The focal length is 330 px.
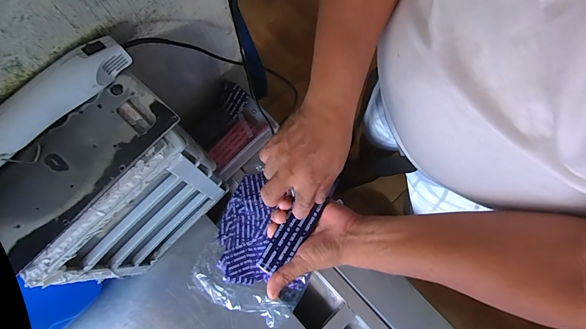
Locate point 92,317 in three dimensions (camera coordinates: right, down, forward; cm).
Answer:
(-35.1, 26.8, 57.0)

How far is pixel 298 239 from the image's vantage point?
1.411 feet

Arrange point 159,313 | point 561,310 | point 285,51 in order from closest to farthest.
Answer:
1. point 561,310
2. point 159,313
3. point 285,51

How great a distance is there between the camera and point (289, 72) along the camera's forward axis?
1.335 metres

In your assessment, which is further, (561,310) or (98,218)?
(98,218)

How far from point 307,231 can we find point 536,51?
0.999ft

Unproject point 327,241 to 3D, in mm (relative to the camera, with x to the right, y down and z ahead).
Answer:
(42, 93, 391)

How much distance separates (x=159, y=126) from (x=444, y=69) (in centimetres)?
29.7

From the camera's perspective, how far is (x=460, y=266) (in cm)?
30.7

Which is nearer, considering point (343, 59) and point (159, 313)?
point (343, 59)

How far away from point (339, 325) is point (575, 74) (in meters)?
0.513

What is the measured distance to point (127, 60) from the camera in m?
0.378

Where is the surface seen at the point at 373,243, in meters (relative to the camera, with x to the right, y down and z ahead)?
(0.091, 0.090, 0.370)

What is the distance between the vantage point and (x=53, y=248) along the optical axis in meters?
0.344

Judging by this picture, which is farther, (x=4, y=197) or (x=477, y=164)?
(x=4, y=197)

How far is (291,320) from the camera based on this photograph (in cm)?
56.2

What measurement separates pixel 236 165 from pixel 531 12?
48.5 centimetres

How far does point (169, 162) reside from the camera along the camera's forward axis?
1.218ft

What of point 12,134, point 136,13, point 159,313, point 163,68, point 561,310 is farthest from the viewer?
point 159,313

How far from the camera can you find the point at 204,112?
615mm

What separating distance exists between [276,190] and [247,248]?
246 millimetres

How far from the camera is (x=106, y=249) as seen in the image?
409 mm

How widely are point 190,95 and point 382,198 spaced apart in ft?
2.996
